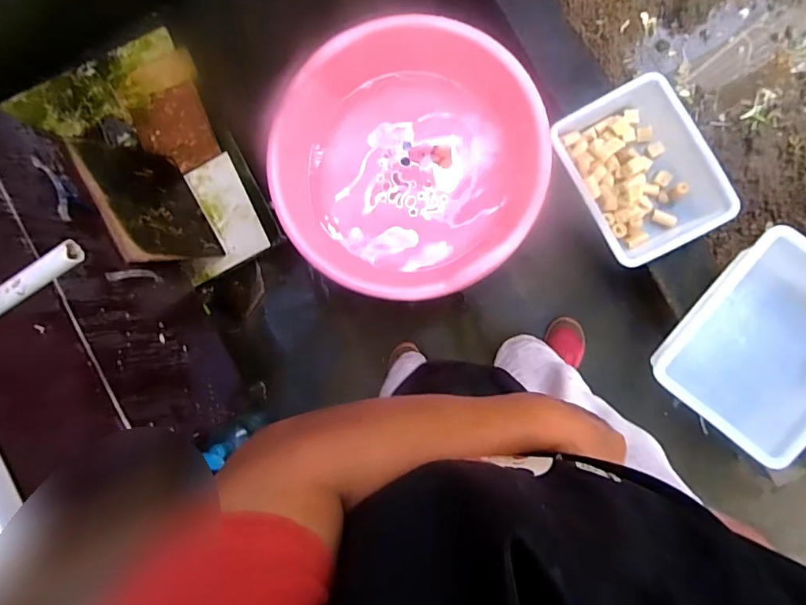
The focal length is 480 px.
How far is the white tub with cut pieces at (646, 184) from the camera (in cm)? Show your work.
Edges: (603, 96), (686, 244)
Physical span ≈ 34.0 cm
Span in the image = √((686 − 603)² + (244 − 96)²) = 170 px
Distance from the camera = focal length × physical span ÷ span in the image = 480 × 34.0 ÷ 170 = 96.0 cm
